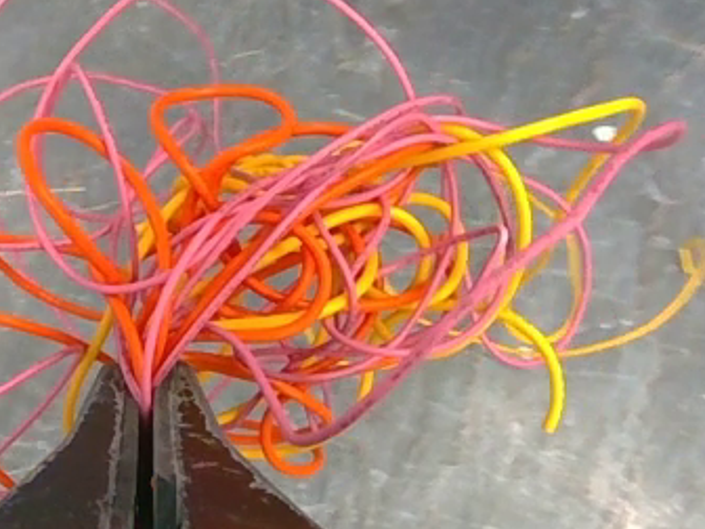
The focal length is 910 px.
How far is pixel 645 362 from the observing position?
37.2 centimetres

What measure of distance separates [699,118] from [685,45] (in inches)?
1.32

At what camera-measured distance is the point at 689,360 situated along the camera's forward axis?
37.3cm

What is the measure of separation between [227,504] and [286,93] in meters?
0.318

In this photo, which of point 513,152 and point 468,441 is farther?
point 513,152

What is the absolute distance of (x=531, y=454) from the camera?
14.09 inches

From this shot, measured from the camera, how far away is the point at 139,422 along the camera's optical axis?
11.6cm

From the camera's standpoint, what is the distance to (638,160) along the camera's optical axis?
39.5 centimetres

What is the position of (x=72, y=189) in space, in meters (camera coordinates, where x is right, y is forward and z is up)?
(-0.119, 0.370, 0.032)

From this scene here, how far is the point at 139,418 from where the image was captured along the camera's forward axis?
0.387 feet

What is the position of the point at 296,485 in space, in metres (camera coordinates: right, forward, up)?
(-0.022, 0.346, -0.084)

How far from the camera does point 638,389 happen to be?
369 millimetres

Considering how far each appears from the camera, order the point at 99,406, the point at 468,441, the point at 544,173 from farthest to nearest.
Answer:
the point at 544,173 > the point at 468,441 > the point at 99,406

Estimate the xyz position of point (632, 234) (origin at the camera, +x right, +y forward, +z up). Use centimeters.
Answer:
(10.7, 38.6, 1.2)

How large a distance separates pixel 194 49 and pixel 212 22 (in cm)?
1.6

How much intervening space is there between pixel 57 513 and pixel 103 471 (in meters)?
0.012

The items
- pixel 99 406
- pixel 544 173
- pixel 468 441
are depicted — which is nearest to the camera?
pixel 99 406

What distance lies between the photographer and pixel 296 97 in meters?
0.391

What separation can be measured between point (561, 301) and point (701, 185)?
0.075 m

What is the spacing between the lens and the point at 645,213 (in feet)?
1.276

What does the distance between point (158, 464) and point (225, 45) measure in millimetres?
321
